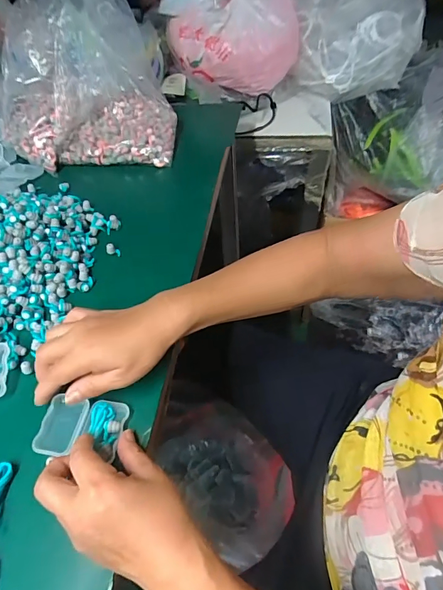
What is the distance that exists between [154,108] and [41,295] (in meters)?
0.378

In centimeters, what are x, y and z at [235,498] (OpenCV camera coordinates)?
(3.0, 46.4, 81.6)

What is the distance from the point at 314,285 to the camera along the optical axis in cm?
37.7

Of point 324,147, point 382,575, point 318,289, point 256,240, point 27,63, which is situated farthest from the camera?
point 256,240

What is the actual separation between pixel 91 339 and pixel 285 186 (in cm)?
67.4

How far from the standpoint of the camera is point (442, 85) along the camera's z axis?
772mm

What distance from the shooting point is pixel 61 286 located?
0.433 m

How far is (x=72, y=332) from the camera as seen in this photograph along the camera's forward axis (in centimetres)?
32.5

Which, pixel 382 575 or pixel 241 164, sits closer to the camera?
pixel 382 575

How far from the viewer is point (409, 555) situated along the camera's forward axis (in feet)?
0.858

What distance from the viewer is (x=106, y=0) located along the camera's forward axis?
53.7cm

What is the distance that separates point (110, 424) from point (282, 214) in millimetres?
1396

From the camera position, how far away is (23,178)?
0.589 m

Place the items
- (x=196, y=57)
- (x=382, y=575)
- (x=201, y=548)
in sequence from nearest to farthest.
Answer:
1. (x=201, y=548)
2. (x=382, y=575)
3. (x=196, y=57)

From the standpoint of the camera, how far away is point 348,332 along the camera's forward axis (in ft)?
2.892

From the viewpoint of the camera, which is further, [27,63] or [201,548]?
[27,63]

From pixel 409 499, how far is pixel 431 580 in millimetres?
48

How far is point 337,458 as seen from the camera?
38.4 centimetres

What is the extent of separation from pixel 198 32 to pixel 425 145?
1.643 ft

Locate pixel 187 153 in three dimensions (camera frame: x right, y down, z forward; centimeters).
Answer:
(-7.3, -29.5, 80.6)

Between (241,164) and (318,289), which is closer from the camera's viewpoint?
(318,289)

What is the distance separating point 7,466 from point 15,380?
0.094 meters

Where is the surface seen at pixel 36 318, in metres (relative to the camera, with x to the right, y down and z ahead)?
(-0.208, 0.028, 0.409)
